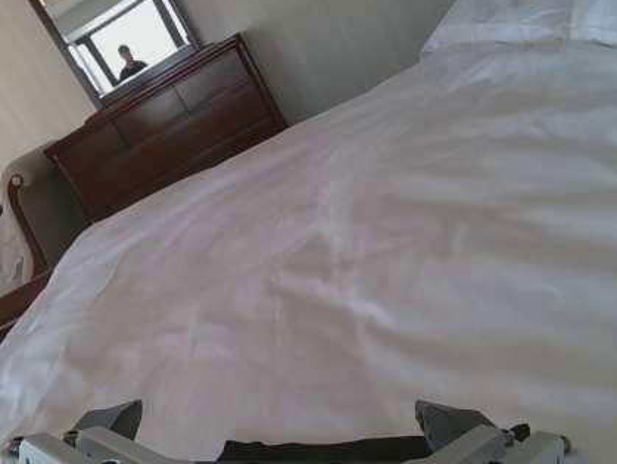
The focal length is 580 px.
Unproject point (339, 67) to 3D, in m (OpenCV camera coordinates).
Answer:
(0.163, -0.915, 3.334)

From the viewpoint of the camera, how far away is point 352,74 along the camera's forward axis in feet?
10.988

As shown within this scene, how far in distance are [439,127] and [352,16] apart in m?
2.669

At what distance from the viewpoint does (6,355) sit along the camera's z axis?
0.915 meters

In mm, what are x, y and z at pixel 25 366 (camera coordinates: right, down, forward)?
(-413, 195, 794)

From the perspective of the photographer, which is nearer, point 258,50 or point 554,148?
point 554,148

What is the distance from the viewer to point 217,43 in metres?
2.927

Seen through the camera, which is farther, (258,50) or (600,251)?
(258,50)

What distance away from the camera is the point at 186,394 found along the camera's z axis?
0.507 meters

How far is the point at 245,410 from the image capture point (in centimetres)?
44.9

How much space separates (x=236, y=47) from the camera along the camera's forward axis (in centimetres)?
281.1

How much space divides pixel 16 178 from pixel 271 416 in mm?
2655

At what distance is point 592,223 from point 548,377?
0.165 m

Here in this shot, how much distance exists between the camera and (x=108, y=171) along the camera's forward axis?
9.683 feet

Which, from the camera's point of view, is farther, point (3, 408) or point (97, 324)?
point (97, 324)

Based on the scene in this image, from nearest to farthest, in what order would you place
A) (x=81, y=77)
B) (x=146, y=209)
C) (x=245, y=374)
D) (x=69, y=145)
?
(x=245, y=374)
(x=146, y=209)
(x=69, y=145)
(x=81, y=77)

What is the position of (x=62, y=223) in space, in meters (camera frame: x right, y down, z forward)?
(-1.364, -0.051, 3.095)

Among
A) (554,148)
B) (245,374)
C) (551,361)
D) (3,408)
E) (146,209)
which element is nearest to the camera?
(551,361)

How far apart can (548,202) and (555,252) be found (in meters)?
0.079

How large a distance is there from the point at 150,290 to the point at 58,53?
288.9 cm

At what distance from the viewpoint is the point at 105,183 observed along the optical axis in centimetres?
297.0

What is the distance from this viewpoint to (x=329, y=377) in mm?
447

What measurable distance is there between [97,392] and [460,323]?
1.271 ft
